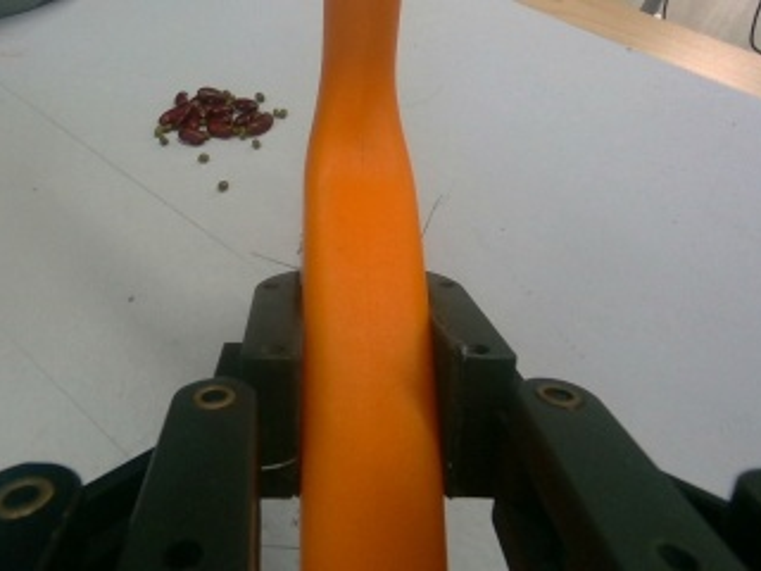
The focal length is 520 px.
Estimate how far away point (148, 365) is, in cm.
20.7
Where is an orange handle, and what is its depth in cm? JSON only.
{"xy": [374, 522], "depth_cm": 7.6}
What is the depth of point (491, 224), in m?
0.256
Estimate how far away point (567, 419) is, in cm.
6.6
